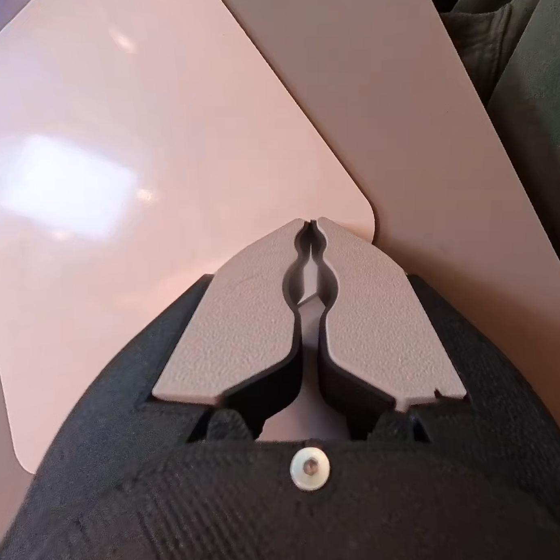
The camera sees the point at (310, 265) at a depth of 14.6 centimeters.
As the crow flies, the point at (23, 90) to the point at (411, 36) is 27.6 centimeters.
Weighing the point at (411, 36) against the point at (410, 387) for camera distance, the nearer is the point at (410, 387).
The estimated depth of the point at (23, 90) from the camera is 24.9 centimeters.
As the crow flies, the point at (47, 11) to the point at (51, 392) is 27.7 centimeters.
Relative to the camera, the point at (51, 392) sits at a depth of 20.1 centimeters.
